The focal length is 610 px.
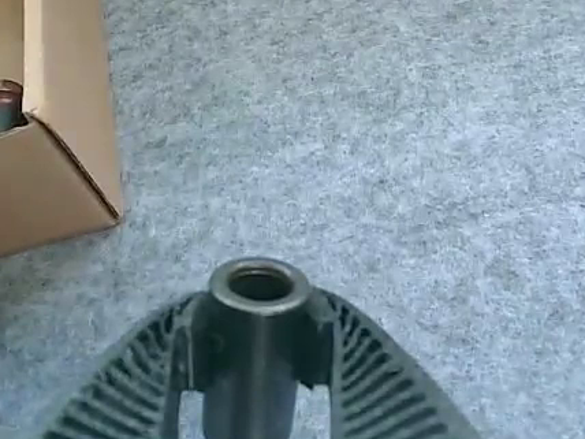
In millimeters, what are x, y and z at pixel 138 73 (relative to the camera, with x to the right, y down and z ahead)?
(-67, -64, 273)

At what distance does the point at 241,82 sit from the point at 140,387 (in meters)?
0.183

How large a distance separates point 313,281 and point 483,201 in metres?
0.067

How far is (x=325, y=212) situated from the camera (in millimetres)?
225

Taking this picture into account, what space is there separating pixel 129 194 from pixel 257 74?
0.242 feet

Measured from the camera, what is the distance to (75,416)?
0.091 meters

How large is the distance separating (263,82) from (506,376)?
149mm

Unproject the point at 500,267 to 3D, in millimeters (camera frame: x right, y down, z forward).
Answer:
(71, 16, 206)

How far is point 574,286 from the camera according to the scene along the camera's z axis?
20.0 cm

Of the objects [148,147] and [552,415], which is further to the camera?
[148,147]

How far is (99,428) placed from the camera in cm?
8.9

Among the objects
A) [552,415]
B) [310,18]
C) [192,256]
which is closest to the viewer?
[552,415]

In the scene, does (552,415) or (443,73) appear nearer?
(552,415)

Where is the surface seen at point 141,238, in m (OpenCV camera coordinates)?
(-0.056, 0.007, 0.231)

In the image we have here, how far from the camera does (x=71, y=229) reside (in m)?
0.229

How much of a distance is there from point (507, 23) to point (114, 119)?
17.1cm

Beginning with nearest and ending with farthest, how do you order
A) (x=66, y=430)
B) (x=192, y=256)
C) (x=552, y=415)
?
(x=66, y=430) → (x=552, y=415) → (x=192, y=256)

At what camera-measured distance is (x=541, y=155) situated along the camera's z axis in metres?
0.224

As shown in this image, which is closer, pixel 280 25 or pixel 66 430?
pixel 66 430

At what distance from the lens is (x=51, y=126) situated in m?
0.189

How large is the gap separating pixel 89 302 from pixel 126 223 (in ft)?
0.105

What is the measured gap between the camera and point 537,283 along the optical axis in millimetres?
202

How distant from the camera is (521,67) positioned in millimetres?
244
